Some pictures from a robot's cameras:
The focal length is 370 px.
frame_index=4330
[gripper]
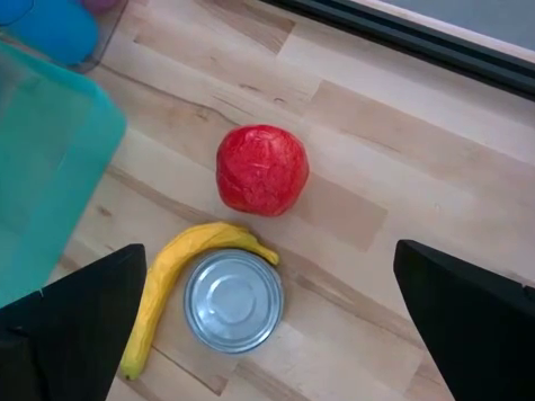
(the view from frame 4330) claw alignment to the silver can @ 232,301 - 20 millimetres left, 131 millimetres down
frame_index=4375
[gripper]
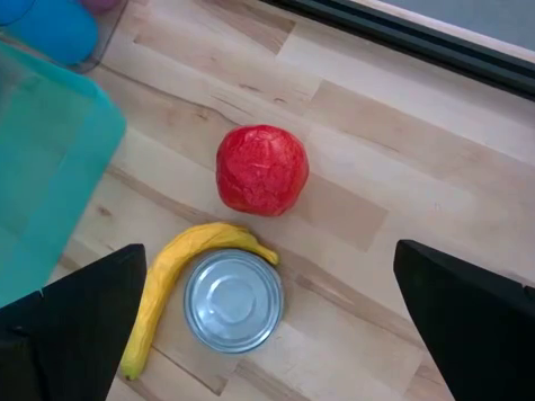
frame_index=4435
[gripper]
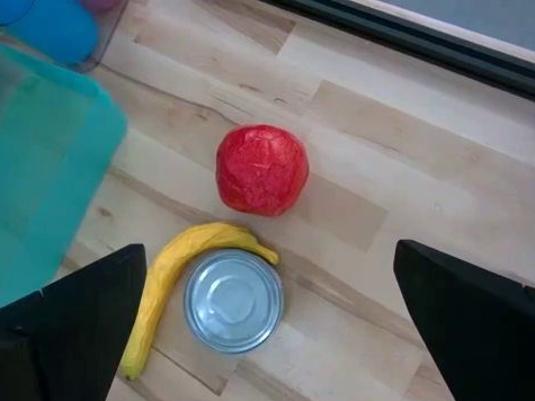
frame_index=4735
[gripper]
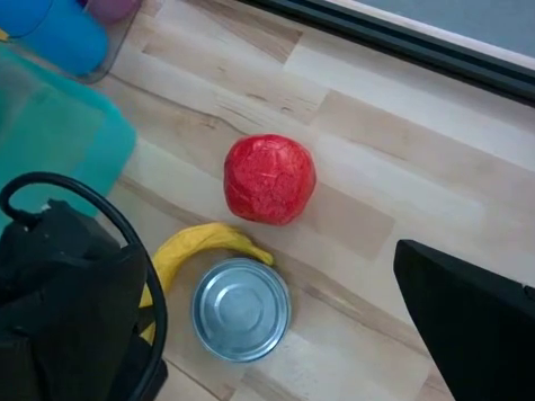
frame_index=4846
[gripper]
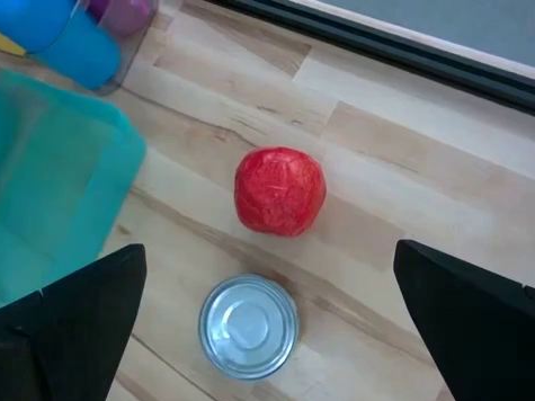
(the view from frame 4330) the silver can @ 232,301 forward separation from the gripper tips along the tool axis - 166 millimetres
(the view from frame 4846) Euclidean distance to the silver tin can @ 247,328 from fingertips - 219 millimetres
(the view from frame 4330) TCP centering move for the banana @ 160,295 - 85 millimetres left, 136 millimetres down
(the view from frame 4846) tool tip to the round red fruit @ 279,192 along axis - 171 millimetres
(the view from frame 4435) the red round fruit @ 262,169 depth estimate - 277 millimetres
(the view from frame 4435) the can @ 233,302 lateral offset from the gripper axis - 19 millimetres left
